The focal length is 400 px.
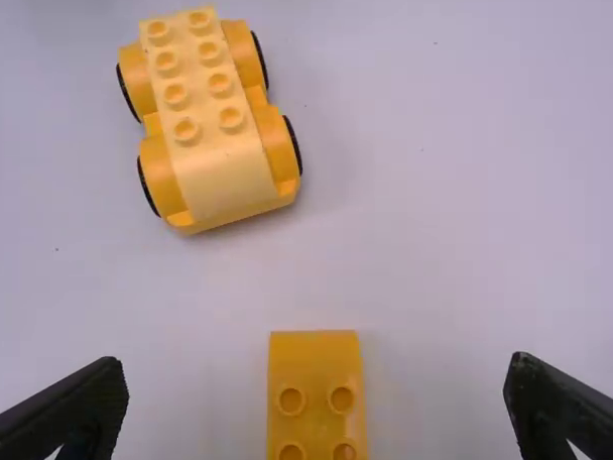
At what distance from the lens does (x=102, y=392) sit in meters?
0.086

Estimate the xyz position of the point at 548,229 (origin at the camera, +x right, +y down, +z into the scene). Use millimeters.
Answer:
(106, 0, 170)

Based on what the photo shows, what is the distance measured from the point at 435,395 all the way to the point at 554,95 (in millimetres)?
159

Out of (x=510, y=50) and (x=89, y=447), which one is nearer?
(x=89, y=447)

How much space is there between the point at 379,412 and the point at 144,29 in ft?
0.563

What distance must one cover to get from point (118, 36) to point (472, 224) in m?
0.200

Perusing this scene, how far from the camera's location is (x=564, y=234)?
17.0cm

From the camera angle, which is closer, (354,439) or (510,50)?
(354,439)

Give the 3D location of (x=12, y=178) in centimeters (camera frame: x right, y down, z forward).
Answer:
(-13.2, -2.3, 17.8)

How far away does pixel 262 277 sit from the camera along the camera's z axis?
162 millimetres

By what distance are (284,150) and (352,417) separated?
95 millimetres

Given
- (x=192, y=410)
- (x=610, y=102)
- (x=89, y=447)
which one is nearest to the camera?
(x=89, y=447)

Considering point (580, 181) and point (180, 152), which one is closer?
point (180, 152)

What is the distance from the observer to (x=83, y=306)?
0.157 m

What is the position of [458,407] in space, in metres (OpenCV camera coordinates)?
(0.057, 0.066, 0.145)

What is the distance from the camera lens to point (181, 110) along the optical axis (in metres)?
0.144

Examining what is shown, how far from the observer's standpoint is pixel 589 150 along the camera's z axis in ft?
0.606

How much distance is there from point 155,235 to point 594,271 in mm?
186

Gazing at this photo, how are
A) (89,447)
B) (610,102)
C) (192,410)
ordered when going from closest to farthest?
(89,447)
(192,410)
(610,102)

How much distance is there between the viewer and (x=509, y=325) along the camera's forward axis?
0.156 meters

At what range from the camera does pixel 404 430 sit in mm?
142

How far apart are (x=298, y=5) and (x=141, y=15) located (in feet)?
0.277

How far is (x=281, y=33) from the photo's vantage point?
20.8cm
